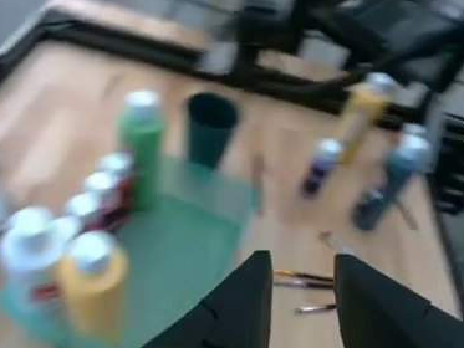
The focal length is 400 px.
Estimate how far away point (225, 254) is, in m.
0.53
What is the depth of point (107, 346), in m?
0.38
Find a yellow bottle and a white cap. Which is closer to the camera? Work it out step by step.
Yellow bottle: at (370, 100), depth ≈ 61.4 cm
White cap: at (91, 246), depth ≈ 29.9 cm
Compare the depths: 29.9 < 61.4
Closer: white cap
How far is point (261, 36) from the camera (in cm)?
69.9
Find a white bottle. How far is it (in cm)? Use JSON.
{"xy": [30, 249], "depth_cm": 29.8}
